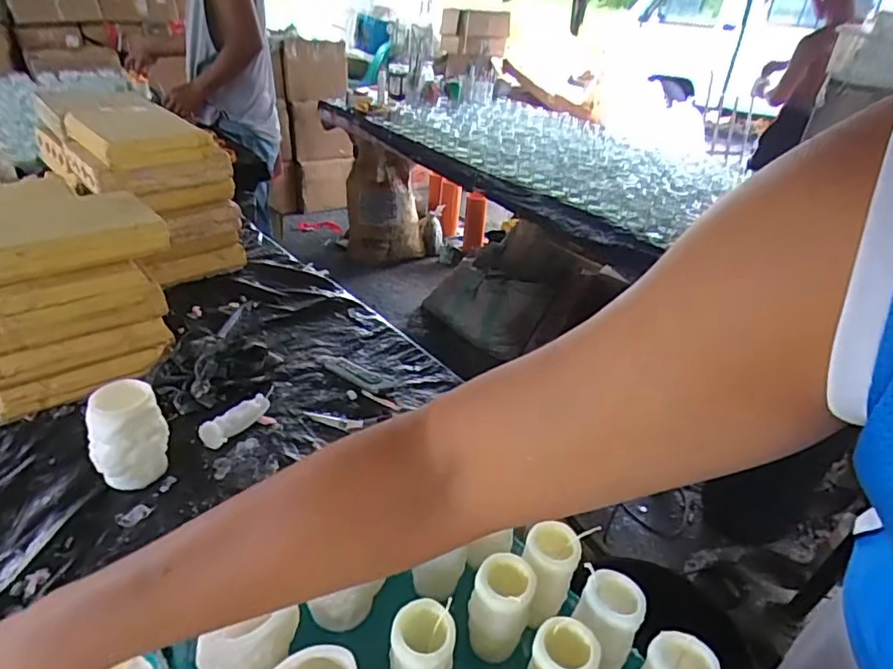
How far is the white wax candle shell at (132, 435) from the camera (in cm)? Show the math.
Edges: (127, 378), (127, 491)
Physical size ~ 12.3 cm
Size in pixels = 491 - 378 = 113 px
Focal length ~ 560 px
Distance = focal length * physical size / size in pixels = 560 * 12.3 / 113 = 61.0 cm
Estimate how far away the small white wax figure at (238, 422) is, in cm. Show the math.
Edges: (202, 442), (267, 397)
Physical size ~ 10.0 cm
Size in pixels = sqrt((267 - 202)**2 + (442 - 397)**2) = 79 px
Distance = focal length * physical size / size in pixels = 560 * 10.0 / 79 = 70.9 cm
